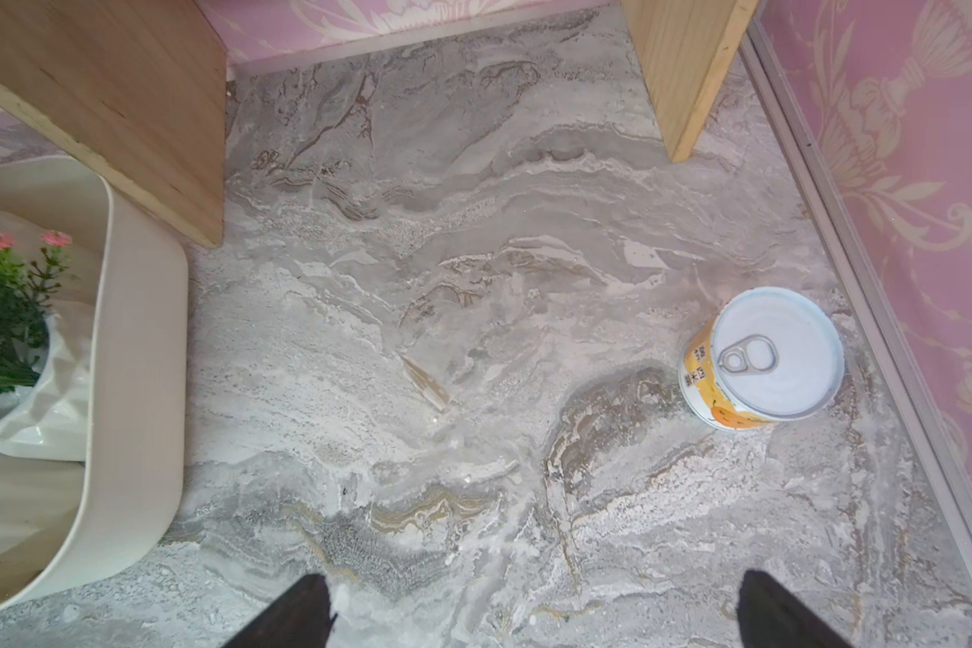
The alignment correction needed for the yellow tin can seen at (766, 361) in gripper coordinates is 5 inches to the right and 1 inch down.
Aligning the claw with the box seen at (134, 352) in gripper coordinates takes 10 inches to the left and 1 inch down.
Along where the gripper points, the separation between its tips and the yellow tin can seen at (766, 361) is 6 inches.
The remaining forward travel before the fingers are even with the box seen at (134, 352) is 7 inches.
